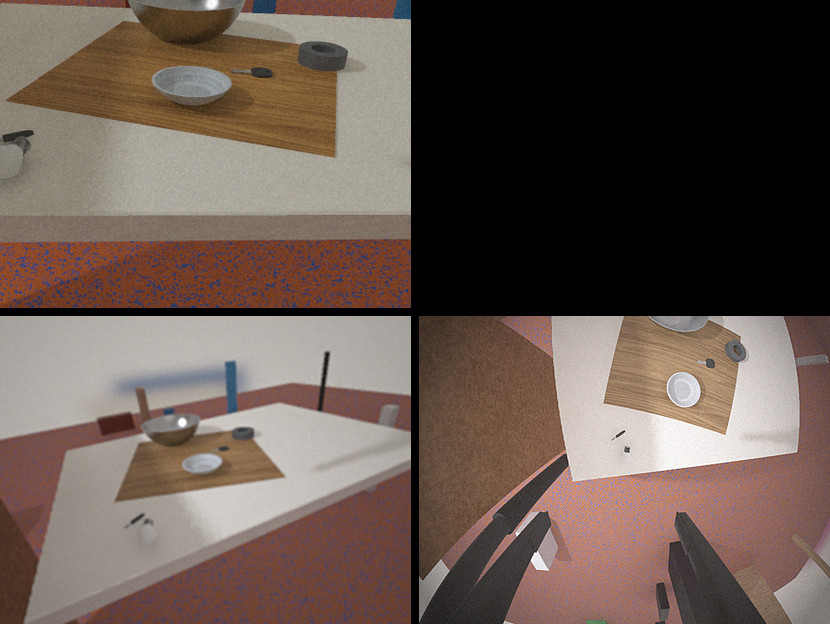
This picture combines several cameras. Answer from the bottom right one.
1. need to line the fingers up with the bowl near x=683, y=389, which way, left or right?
Right
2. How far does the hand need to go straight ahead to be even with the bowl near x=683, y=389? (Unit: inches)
About 11.5 in
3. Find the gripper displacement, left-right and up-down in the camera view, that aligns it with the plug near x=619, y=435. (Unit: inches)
0.0 in right and 1.0 in up
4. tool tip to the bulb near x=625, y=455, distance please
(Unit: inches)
About 10.6 in
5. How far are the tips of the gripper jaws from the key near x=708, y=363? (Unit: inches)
About 16.9 in
